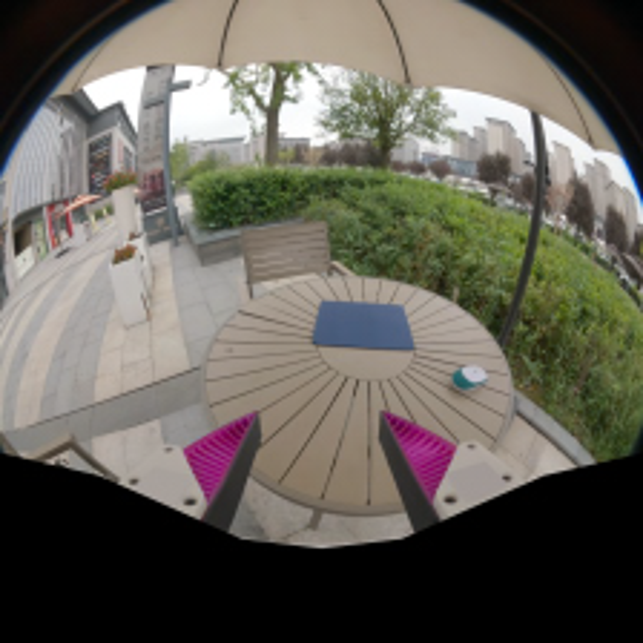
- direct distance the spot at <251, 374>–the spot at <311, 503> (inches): 12
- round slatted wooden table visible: yes
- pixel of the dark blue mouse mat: <363, 328>
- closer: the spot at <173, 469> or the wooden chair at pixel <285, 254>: spot at <173, 469>
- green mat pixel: not in view
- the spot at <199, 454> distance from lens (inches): 4
